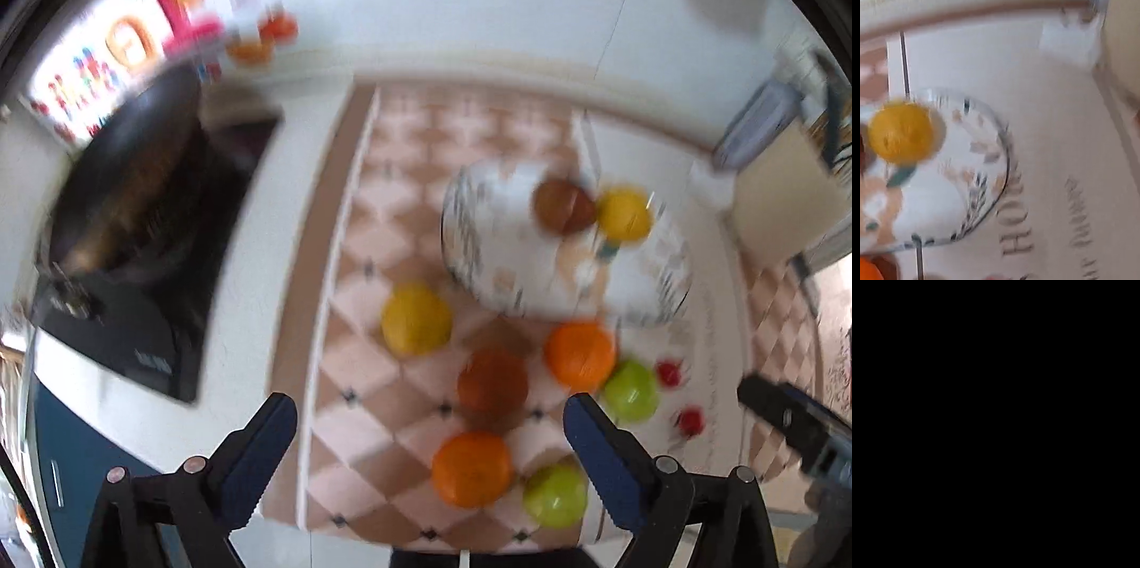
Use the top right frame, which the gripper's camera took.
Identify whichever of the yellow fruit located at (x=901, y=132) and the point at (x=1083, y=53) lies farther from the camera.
The farther one is the point at (x=1083, y=53).
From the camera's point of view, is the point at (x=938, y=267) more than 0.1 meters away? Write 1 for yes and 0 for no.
1
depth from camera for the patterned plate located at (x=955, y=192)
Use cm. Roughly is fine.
29 centimeters, roughly.
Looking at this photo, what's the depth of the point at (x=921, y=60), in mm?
Approximately 391 millimeters.
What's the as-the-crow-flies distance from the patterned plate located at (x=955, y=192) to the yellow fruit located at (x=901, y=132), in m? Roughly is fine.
Approximately 0.07 meters.
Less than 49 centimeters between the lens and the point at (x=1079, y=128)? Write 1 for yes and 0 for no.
1
